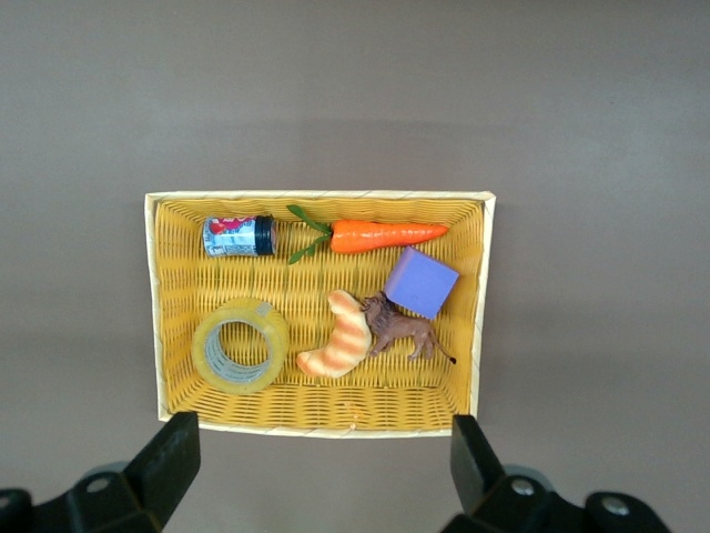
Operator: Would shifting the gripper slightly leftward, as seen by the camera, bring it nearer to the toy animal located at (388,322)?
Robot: no
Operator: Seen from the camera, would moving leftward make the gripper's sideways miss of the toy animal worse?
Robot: yes
